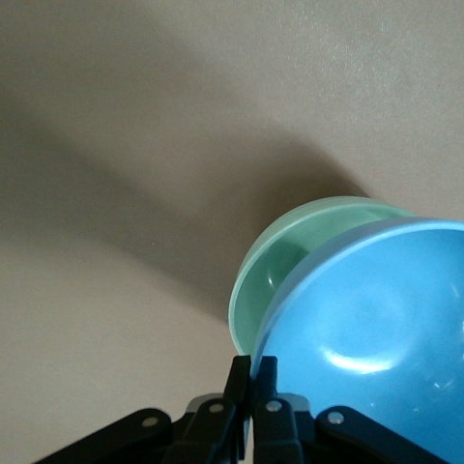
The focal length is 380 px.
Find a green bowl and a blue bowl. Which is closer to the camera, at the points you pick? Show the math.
Green bowl: pixel (257, 282), depth: about 23.4 cm
Blue bowl: pixel (418, 323), depth: about 18.9 cm
Depths: 18.9 < 23.4
Answer: blue bowl
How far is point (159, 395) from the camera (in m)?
0.30
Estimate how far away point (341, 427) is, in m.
0.10
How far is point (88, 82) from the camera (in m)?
0.19
